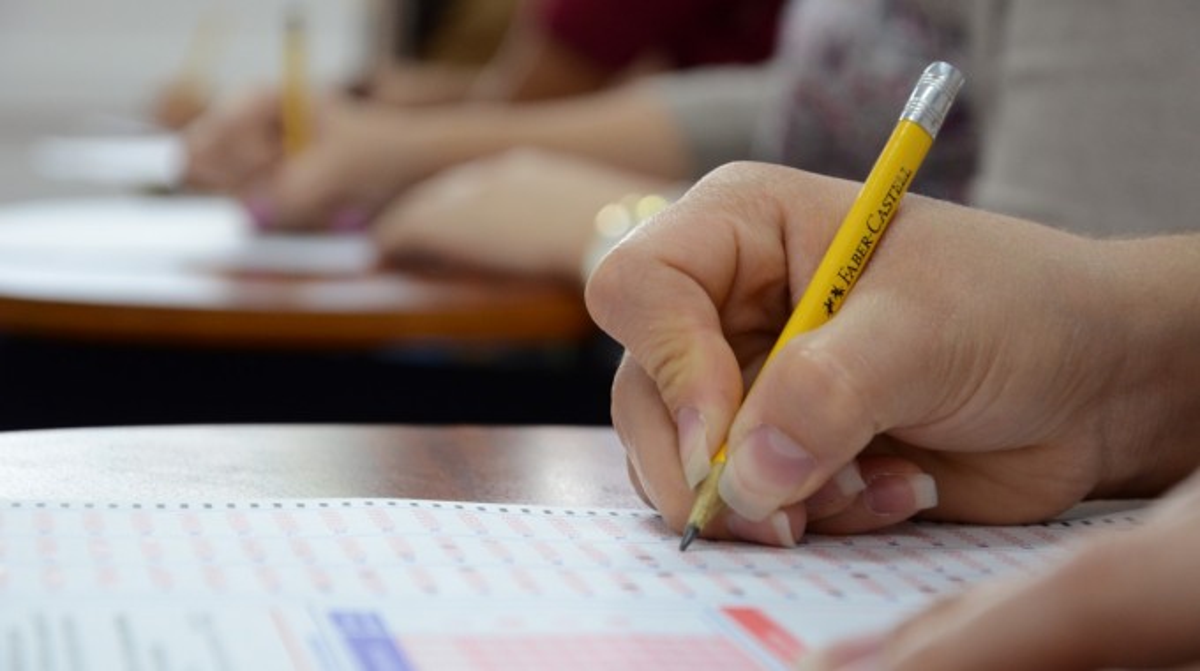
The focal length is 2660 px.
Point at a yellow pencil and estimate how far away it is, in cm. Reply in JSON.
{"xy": [853, 239], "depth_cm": 69.4}
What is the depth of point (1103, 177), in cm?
101.4
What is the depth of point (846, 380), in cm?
65.9
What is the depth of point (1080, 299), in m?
0.710
